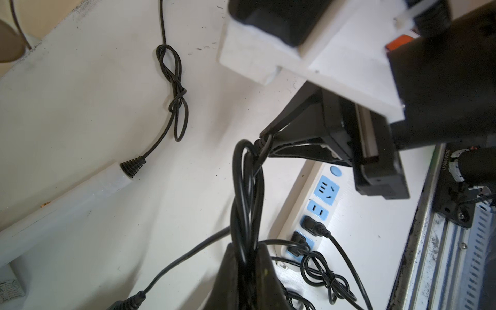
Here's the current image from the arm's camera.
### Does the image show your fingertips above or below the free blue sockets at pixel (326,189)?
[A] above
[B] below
[B] below

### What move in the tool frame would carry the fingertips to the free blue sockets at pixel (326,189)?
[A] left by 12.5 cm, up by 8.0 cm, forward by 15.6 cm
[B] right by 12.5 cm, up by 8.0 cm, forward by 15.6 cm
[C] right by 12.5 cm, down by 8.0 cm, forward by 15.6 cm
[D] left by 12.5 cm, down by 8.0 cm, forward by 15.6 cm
[C] right by 12.5 cm, down by 8.0 cm, forward by 15.6 cm

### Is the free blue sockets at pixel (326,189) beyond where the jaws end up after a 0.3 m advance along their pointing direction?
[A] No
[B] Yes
[A] No

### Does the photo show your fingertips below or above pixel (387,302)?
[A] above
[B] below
[A] above

